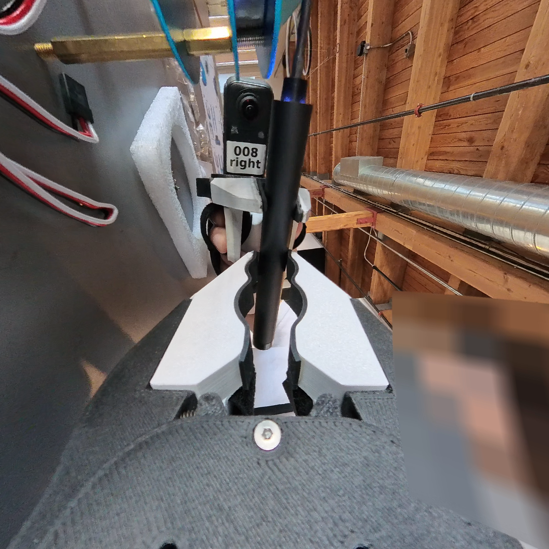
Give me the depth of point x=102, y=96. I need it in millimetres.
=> 102
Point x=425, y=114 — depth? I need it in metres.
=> 2.610
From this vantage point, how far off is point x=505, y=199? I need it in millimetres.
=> 1427
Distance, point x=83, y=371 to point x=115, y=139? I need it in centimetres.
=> 10.1
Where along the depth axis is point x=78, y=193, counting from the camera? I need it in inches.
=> 3.1
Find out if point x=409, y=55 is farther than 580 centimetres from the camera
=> nope
